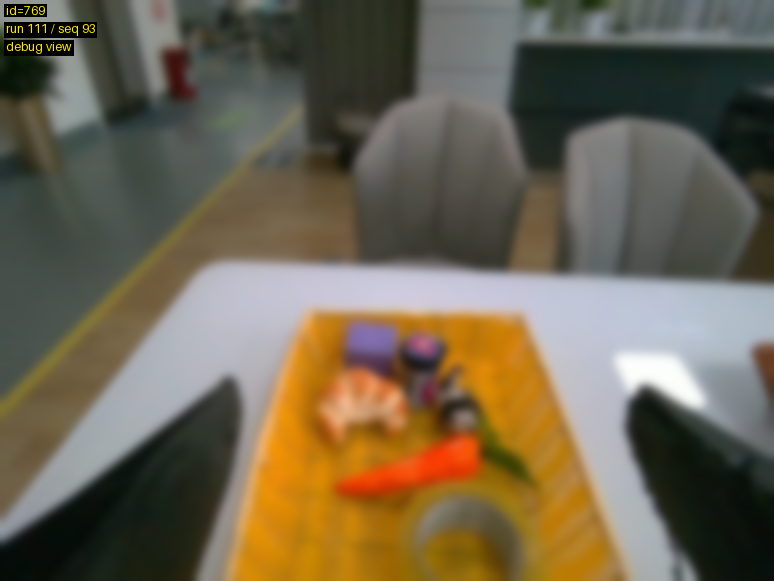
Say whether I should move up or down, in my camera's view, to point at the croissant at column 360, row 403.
down
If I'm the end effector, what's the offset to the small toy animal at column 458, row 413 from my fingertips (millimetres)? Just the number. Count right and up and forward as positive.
[66, -284, 294]
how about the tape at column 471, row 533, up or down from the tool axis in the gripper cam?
down
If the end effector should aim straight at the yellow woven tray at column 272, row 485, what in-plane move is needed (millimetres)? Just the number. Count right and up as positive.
[-105, -273]
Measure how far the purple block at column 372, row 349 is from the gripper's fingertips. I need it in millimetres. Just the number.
433
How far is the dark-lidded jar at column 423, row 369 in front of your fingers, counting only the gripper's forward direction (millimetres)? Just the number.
318
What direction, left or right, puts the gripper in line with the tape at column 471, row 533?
right
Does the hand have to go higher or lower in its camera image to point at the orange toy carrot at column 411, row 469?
down
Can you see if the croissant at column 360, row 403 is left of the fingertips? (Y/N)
Y.
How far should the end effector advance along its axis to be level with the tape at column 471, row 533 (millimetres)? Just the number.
184
